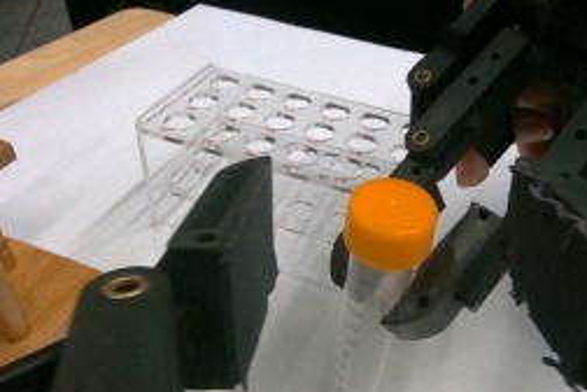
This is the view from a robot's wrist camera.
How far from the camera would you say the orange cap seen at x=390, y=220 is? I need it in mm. ~111 millimetres
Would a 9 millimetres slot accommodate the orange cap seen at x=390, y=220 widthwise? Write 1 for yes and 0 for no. 0
